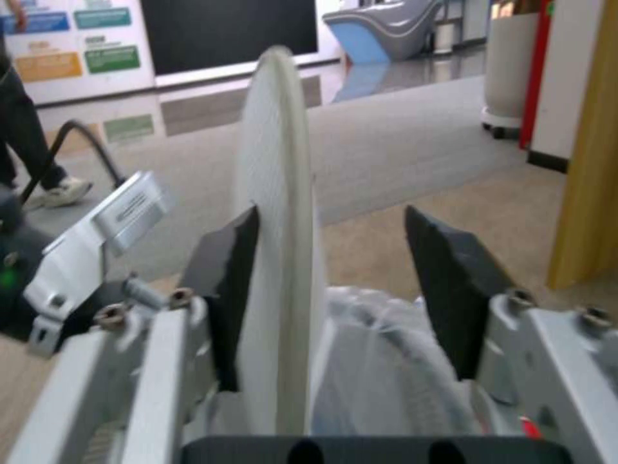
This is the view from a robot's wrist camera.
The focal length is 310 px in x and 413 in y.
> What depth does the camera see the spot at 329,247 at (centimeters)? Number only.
108
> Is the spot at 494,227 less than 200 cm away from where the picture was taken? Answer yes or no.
Yes.
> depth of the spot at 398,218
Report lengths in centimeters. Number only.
118
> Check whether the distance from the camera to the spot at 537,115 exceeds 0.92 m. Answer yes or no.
Yes.
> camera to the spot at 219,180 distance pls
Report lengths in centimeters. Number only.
164
